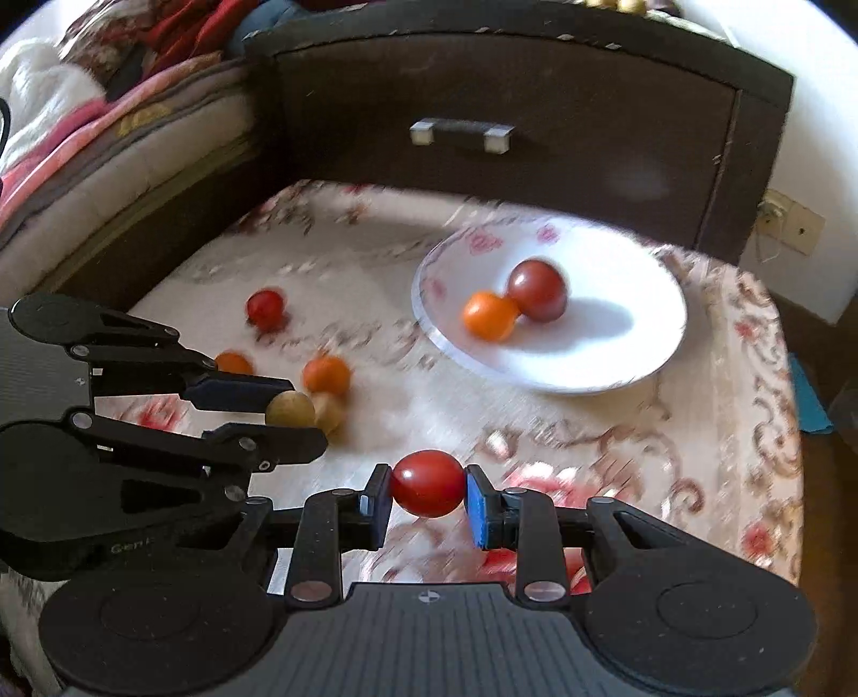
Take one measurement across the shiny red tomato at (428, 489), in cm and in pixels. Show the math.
Real span ≈ 2.4 cm
Endpoints: (428, 450), (428, 517)
Apparent span = 517 - 450 = 67 px
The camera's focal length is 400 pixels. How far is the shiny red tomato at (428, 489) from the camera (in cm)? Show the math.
Depth = focal length × real span / apparent span = 400 × 2.4 / 67 = 14.3 cm
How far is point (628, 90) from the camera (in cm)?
22.5
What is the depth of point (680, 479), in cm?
18.7
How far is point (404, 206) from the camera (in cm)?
38.1
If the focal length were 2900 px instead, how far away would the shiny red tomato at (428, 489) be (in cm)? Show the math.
Depth = focal length × real span / apparent span = 2900 × 2.4 / 67 = 103.9 cm
